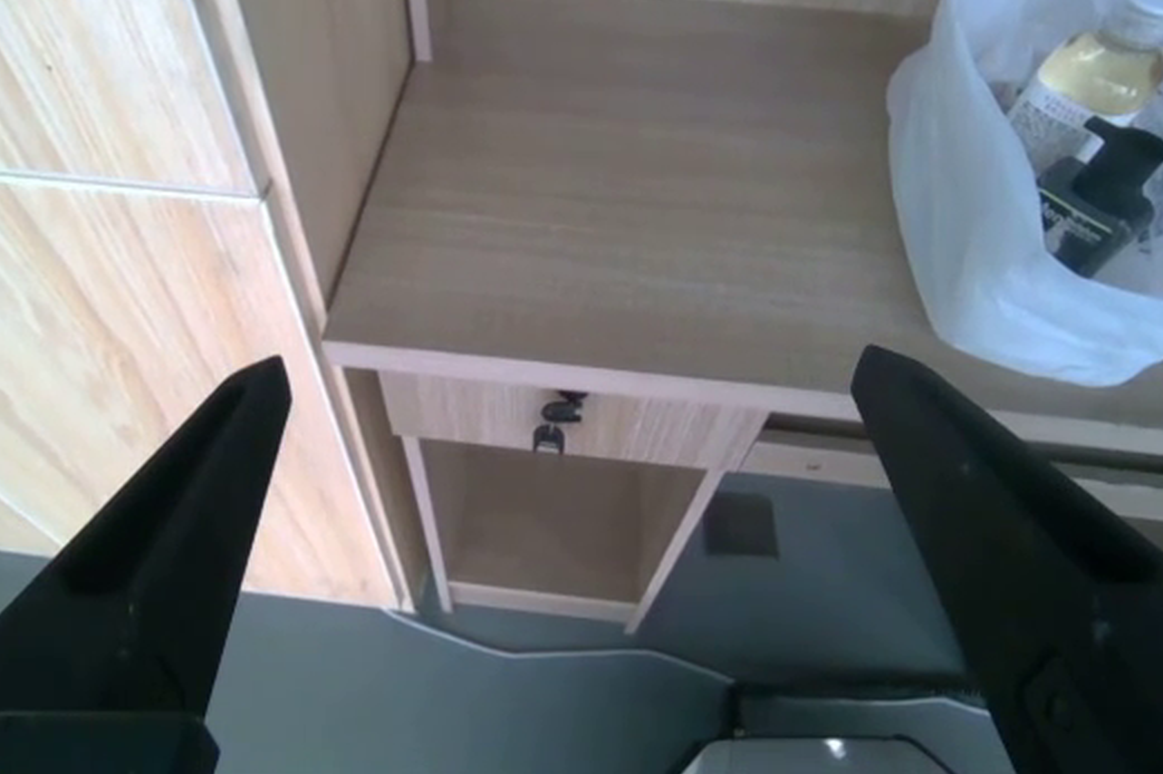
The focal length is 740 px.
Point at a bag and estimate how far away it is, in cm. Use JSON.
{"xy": [1072, 329], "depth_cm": 41.0}
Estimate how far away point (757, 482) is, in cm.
119.5
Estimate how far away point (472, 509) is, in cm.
102.3
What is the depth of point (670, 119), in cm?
60.3
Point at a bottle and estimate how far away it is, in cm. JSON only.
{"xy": [1097, 213], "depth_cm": 42.1}
